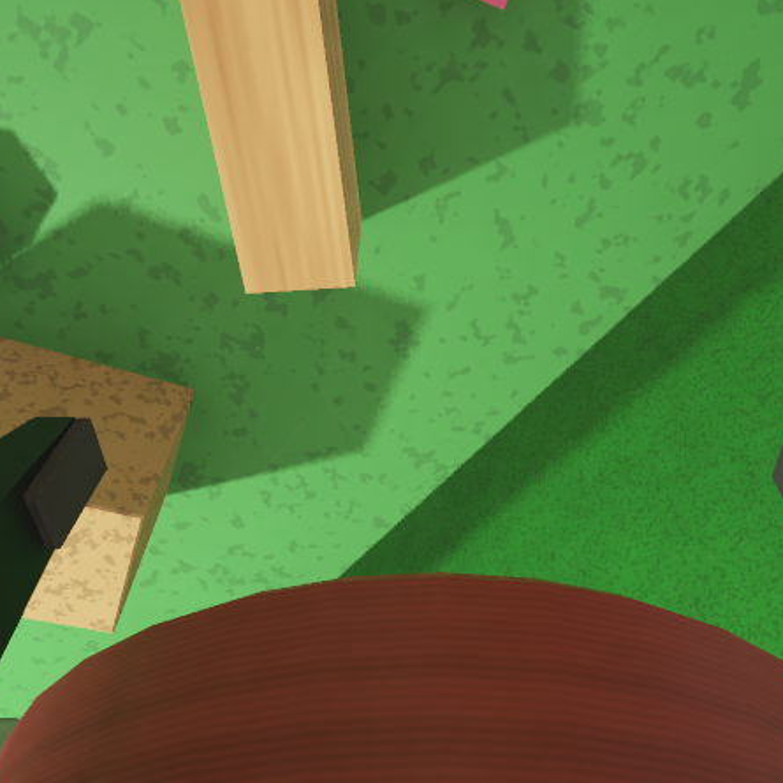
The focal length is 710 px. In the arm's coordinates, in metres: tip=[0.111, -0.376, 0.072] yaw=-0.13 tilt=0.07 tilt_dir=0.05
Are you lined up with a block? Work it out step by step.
Block: pixel (275, 104)
Spot straight below the gripper: (418, 143)
Gap right in the image ≈ -0.039 m
Gap up in the image ≈ 0.025 m
Image right, in the arm's axes = (cos(yaw), sin(yaw)) = (cos(-0.13), sin(-0.13)) = (0.992, -0.130)
Image up, in the arm's axes = (-sin(yaw), cos(yaw)) = (0.130, 0.992)
Move = gap right × image right + gap up × image up = -0.039 × (0.992, -0.130) + 0.025 × (0.130, 0.992) = (-0.035, 0.030) m
New position = tip + move = (0.111, -0.376) + (-0.035, 0.030) = (0.076, -0.346) m
Distance to move = √((-0.035)² + 0.030²) = 0.046 m
Lined up (within 0.02 m)? 0.046 ≥ 0.02, so no
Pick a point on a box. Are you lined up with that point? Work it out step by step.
Box: pixel (20, 384)
Spot straight below the gripper: (418, 143)
Gap right in the image ≈ -0.146 m
Gap up in the image ≈ -0.082 m
Image right, in the arm's axes = (cos(yaw), sin(yaw)) = (cos(-0.13), sin(-0.13)) = (0.992, -0.130)
Image up, in the arm's axes = (-sin(yaw), cos(yaw)) = (0.130, 0.992)
Move = gap right × image right + gap up × image up = -0.146 × (0.992, -0.130) + (-0.082) × (0.130, 0.992) = (-0.155, -0.062) m
New position = tip + move = (0.111, -0.376) + (-0.155, -0.062) = (-0.044, -0.438) m
Distance to move = √((-0.155)² + (-0.062)²) = 0.167 m
Lined up (within 0.02 m)? 0.167 ≥ 0.02, so no
